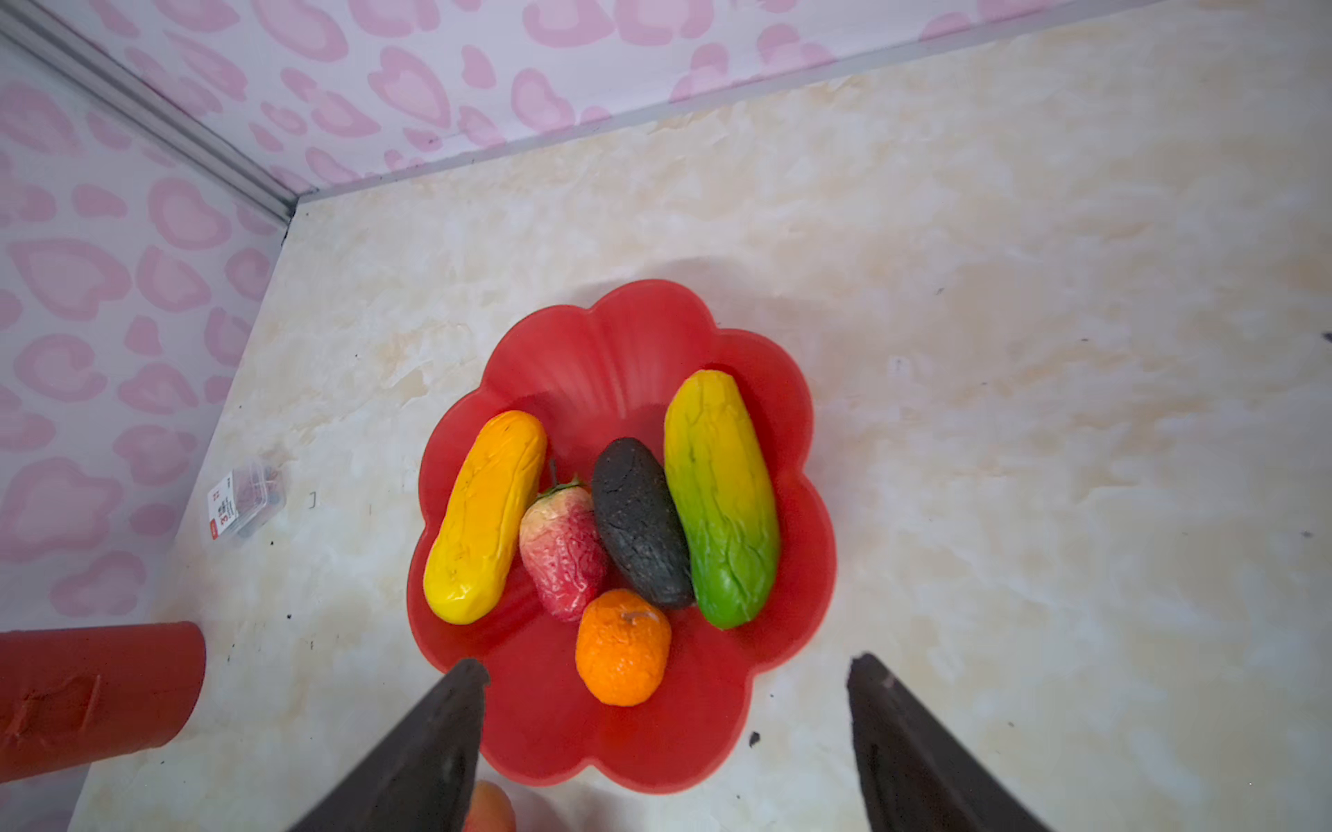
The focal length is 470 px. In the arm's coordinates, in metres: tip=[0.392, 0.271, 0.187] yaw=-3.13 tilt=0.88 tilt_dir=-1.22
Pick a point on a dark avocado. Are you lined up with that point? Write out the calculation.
Dark avocado: at (640, 530)
Going straight down, the gripper lands at: (765, 633)
Offset right in the image: about -0.059 m
Offset up in the image: about 0.046 m
Image right, in the arm's axes = (cos(yaw), sin(yaw)) = (cos(-3.13), sin(-3.13)) = (-1.000, -0.012)
Image up, in the arm's axes = (-sin(yaw), cos(yaw)) = (0.012, -1.000)
Move = offset right * image right + offset up * image up = -0.059 * (-1.000, -0.012) + 0.046 * (0.012, -1.000) = (0.060, -0.045) m
Goal = tip + move = (0.392, 0.271) + (0.060, -0.045) = (0.452, 0.226) m
Distance to move = sqrt(0.060^2 + (-0.045)^2) = 0.075 m
Lined up (within 0.02 m)? 0.075 >= 0.02, so no
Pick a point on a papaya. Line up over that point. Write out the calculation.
Papaya: at (719, 483)
Going straight down, the gripper lands at: (765, 633)
Offset right in the image: about -0.014 m
Offset up in the image: about 0.063 m
Image right, in the arm's axes = (cos(yaw), sin(yaw)) = (cos(-3.13), sin(-3.13)) = (-1.000, -0.012)
Image up, in the arm's axes = (-sin(yaw), cos(yaw)) = (0.012, -1.000)
Move = offset right * image right + offset up * image up = -0.014 * (-1.000, -0.012) + 0.063 * (0.012, -1.000) = (0.015, -0.063) m
Goal = tip + move = (0.392, 0.271) + (0.015, -0.063) = (0.407, 0.208) m
Distance to move = sqrt(0.015^2 + (-0.063)^2) = 0.065 m
Already lined up (within 0.02 m)? 0.065 >= 0.02, so no
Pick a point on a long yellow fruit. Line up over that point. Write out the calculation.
Long yellow fruit: at (469, 561)
Going straight down, the gripper lands at: (765, 633)
Offset right in the image: about -0.156 m
Offset up in the image: about 0.033 m
Image right, in the arm's axes = (cos(yaw), sin(yaw)) = (cos(-3.13), sin(-3.13)) = (-1.000, -0.012)
Image up, in the arm's axes = (-sin(yaw), cos(yaw)) = (0.012, -1.000)
Move = offset right * image right + offset up * image up = -0.156 * (-1.000, -0.012) + 0.033 * (0.012, -1.000) = (0.156, -0.031) m
Goal = tip + move = (0.392, 0.271) + (0.156, -0.031) = (0.548, 0.240) m
Distance to move = sqrt(0.156^2 + (-0.031)^2) = 0.159 m
Already lined up (within 0.02 m)? 0.159 >= 0.02, so no
